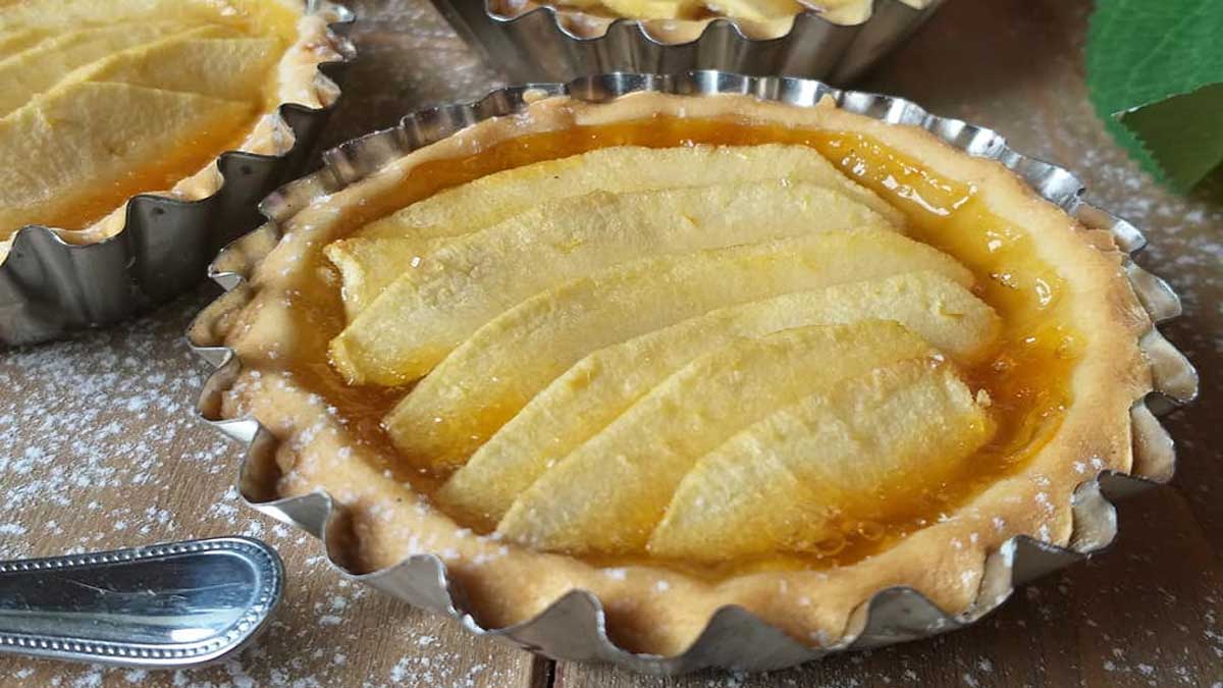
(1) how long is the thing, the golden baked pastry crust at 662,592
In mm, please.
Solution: 106
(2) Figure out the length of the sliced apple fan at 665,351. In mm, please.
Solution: 78
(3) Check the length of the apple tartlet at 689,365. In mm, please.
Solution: 112
